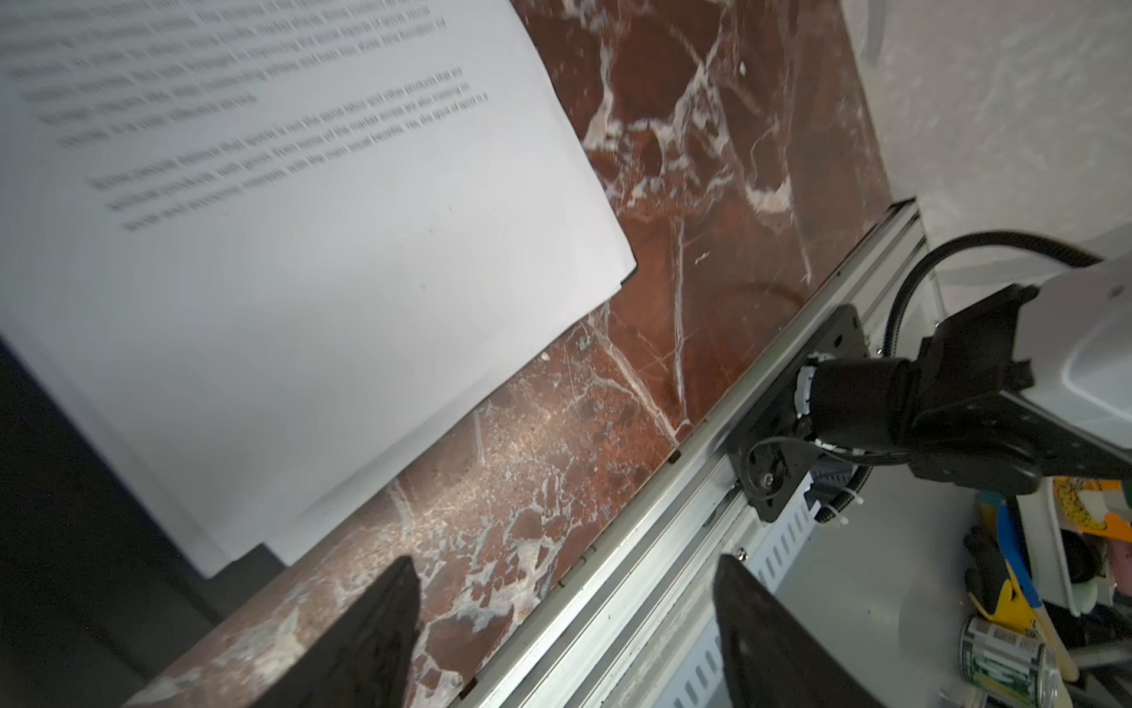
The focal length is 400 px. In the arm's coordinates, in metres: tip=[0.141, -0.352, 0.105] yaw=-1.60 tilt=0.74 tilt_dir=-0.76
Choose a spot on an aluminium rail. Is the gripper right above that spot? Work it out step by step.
Aluminium rail: pixel (642, 551)
Where the gripper would land: (446, 488)
Error right in the picture ≈ 0.117 m
Error up in the picture ≈ -0.051 m
Picture right, in the arm's axes = (cos(yaw), sin(yaw)) = (cos(-1.60), sin(-1.60)) = (-0.029, -1.000)
Picture up, in the arm's axes = (-sin(yaw), cos(yaw)) = (1.000, -0.029)
Move = error right × picture right + error up × picture up = 0.117 × (-0.029, -1.000) + (-0.051) × (1.000, -0.029) = (-0.054, -0.116) m
Target = tip + move = (0.141, -0.352) + (-0.054, -0.116) = (0.087, -0.468) m
Length of the move = √((-0.054)² + (-0.116)²) = 0.128 m
Lined up (within 0.02 m)? 0.128 ≥ 0.02, so no
